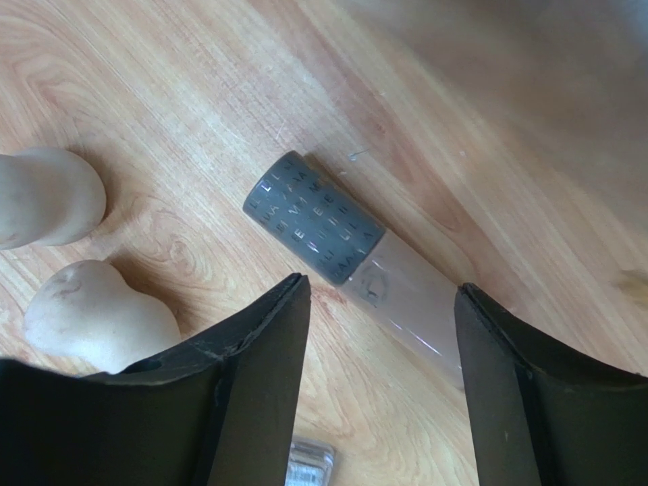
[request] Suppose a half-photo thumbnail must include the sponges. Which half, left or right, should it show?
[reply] left
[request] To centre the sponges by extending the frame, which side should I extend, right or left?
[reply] left
